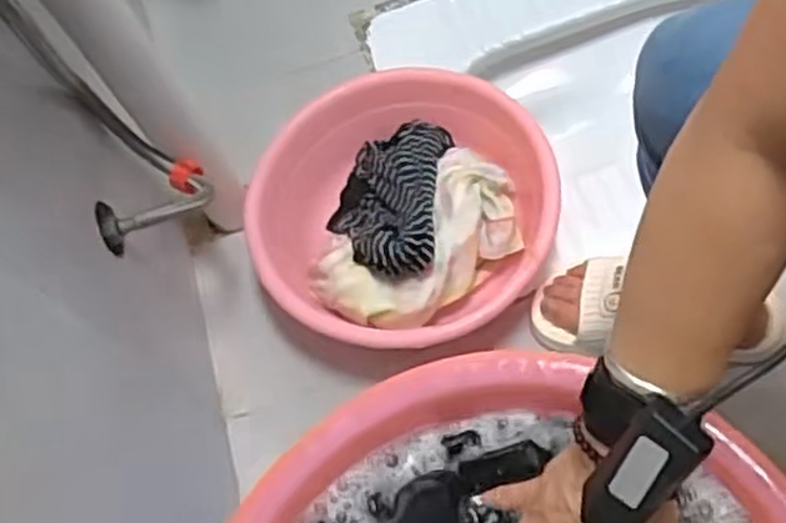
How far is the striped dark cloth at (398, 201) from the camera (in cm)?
86.6
